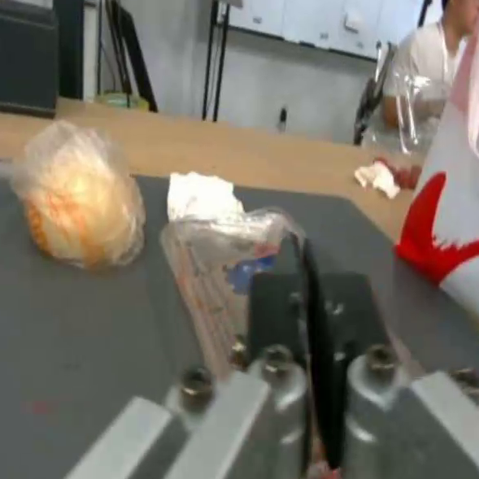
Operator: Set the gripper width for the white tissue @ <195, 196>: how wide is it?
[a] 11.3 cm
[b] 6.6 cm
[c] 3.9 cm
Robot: c
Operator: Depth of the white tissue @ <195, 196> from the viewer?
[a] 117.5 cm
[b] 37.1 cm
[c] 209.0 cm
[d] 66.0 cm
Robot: b
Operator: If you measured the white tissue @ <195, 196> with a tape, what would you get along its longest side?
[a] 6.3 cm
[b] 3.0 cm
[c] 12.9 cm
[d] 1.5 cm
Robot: a
